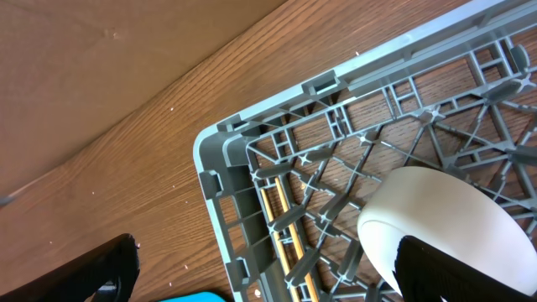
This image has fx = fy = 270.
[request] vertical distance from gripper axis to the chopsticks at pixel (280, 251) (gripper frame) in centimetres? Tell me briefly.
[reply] Jog 18.0 centimeters down.
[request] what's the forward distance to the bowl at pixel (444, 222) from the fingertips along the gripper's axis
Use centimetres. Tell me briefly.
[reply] About 6.7 centimeters, forward only.
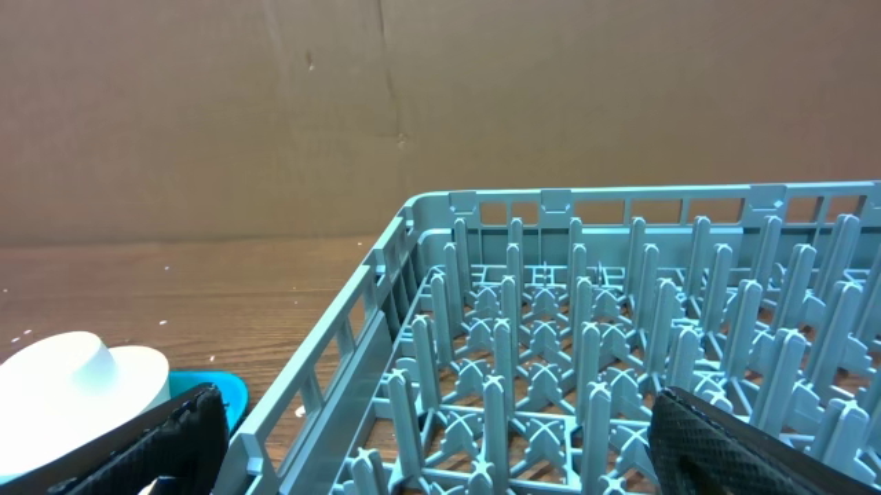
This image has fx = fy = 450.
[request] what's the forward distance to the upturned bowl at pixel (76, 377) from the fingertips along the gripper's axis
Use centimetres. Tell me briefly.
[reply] About 15.1 centimeters, forward only.
